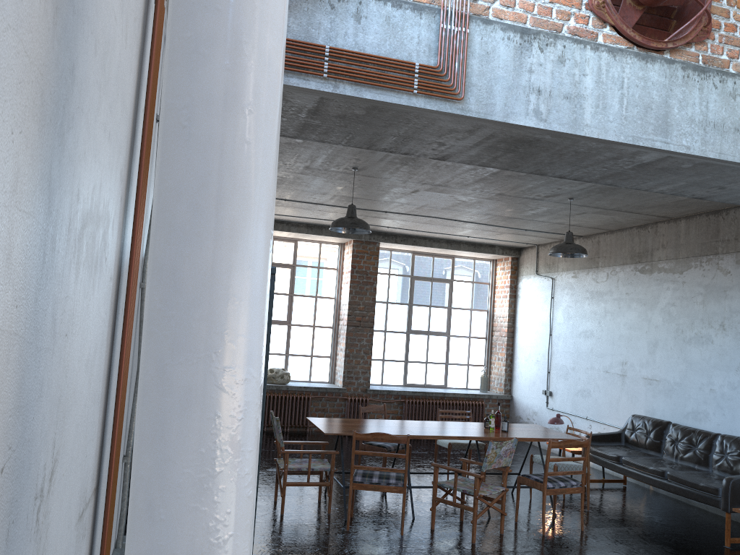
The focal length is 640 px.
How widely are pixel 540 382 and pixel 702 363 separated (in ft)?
13.1

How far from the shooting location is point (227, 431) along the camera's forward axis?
73cm

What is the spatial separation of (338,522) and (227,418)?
20.8 ft

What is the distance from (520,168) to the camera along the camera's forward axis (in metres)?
5.29

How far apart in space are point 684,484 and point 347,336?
260 inches

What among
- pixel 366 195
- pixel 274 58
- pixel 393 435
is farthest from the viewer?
pixel 366 195

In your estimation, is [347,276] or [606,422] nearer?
[606,422]

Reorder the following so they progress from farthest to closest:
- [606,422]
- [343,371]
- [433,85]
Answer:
[343,371], [606,422], [433,85]

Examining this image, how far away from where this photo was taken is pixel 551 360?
39.2 feet

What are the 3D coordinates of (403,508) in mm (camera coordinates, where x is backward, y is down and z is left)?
(-6372, 2296, -334)

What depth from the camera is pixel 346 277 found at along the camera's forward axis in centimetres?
1277

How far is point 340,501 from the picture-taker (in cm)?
739

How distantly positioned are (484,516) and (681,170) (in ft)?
14.1

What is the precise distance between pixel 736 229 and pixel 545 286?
4.46m

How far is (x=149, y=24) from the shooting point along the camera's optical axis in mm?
1985

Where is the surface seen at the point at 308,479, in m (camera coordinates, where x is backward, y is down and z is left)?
(-6.85, 2.16, 0.65)

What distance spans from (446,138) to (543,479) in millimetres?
4131

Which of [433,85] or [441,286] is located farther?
[441,286]

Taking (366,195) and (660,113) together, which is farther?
(366,195)

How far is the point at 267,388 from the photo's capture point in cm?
1182

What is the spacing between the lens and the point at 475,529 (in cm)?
625

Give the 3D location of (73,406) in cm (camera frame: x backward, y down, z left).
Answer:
(-120, 24, 56)

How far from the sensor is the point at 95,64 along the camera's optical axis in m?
1.09
